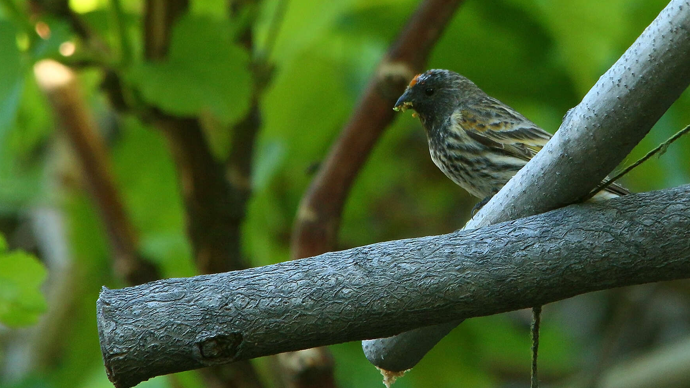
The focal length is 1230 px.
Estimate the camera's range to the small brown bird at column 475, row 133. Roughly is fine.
roughly 611 mm

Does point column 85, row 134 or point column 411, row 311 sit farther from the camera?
point column 85, row 134

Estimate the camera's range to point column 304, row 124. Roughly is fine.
roughly 786 mm

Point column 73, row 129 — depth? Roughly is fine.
roughly 812 mm

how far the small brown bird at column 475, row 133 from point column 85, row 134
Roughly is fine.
roughly 313 mm

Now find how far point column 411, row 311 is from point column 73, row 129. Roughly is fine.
roughly 444 mm

